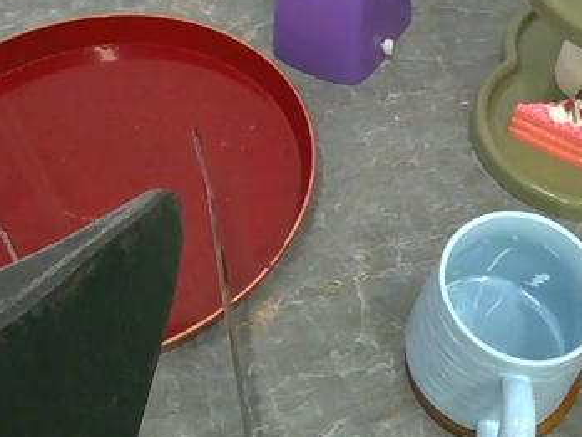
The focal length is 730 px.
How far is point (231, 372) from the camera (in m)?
0.431
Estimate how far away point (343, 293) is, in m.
0.471
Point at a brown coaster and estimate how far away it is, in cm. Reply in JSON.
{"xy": [457, 431], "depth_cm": 40.9}
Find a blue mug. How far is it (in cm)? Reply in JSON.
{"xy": [512, 303], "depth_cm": 45.6}
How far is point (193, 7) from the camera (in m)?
0.644
